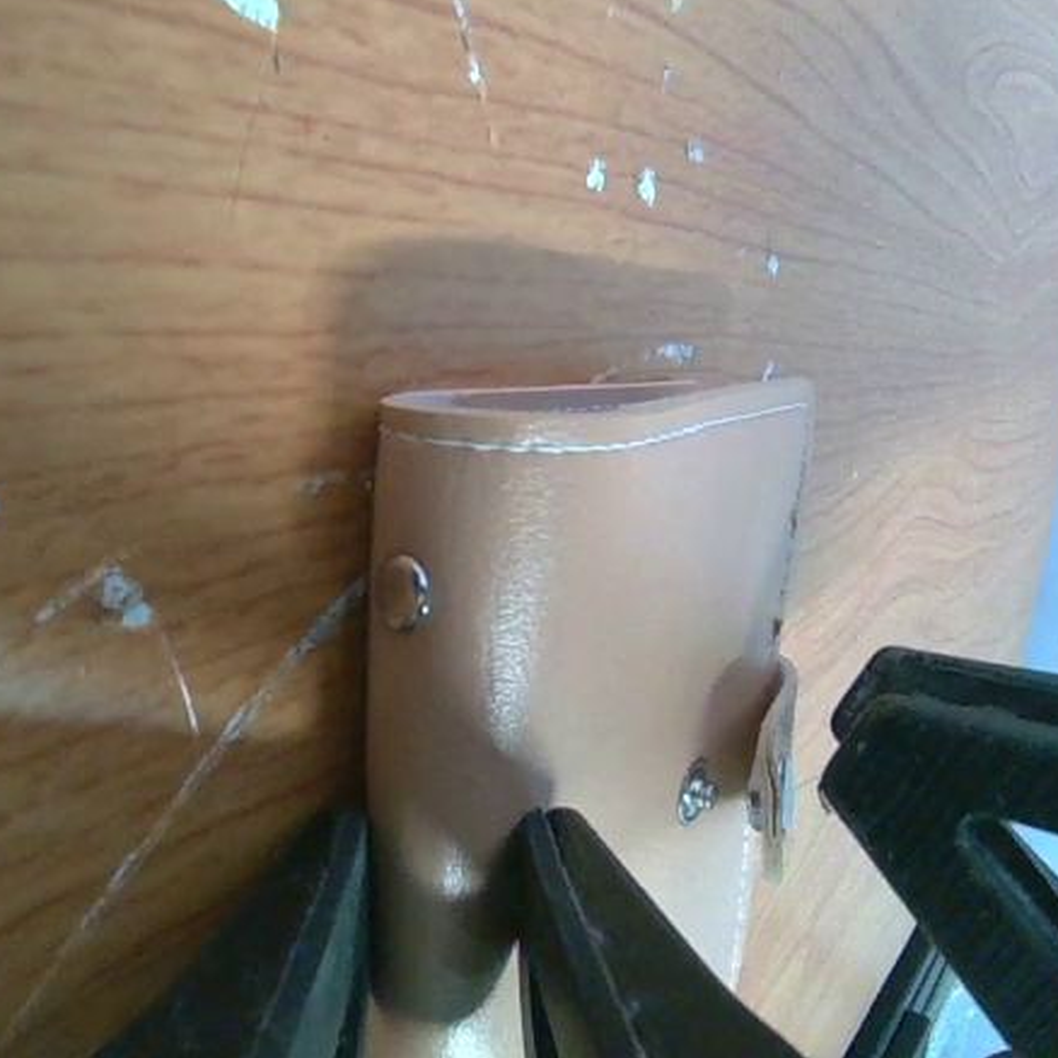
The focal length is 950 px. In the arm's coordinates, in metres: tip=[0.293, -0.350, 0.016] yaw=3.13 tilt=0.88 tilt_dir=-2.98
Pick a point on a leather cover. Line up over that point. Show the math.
Leather cover: pixel (602, 532)
Spot straight below the gripper: (437, 868)
Error right in the image ≈ 0.013 m
Error up in the image ≈ 0.035 m
Image right, in the arm's axes = (cos(yaw), sin(yaw)) = (cos(3.13), sin(3.13)) = (-1.000, 0.012)
Image up, in the arm's axes = (-sin(yaw), cos(yaw)) = (-0.012, -1.000)
Move = error right × image right + error up × image up = 0.013 × (-1.000, 0.012) + 0.035 × (-0.012, -1.000) = (-0.013, -0.035) m
New position = tip + move = (0.293, -0.350) + (-0.013, -0.035) = (0.280, -0.385) m
Length of the move = √((-0.013)² + (-0.035)²) = 0.037 m
Lined up to begin with (within 0.02 m)? 0.037 ≥ 0.02, so no
